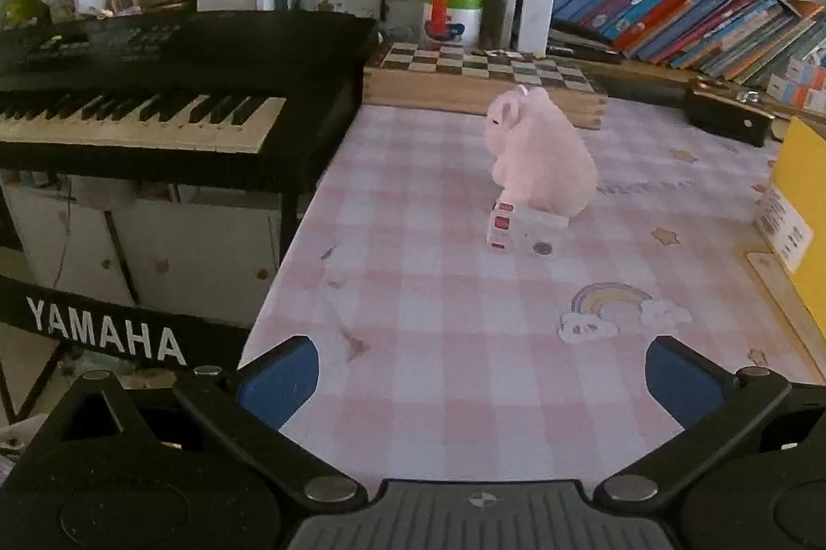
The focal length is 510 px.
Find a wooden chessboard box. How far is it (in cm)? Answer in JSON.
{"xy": [485, 76], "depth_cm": 58.0}
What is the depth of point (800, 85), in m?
0.757
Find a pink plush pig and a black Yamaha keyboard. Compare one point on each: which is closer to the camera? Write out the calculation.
Pink plush pig: pixel (539, 154), depth ≈ 38.0 cm
Black Yamaha keyboard: pixel (135, 93), depth ≈ 51.2 cm
Compare the depths: 38.0 < 51.2
Closer: pink plush pig
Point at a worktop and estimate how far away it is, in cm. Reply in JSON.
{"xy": [470, 311], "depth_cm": 31.9}
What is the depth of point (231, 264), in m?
0.975
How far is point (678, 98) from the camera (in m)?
0.756
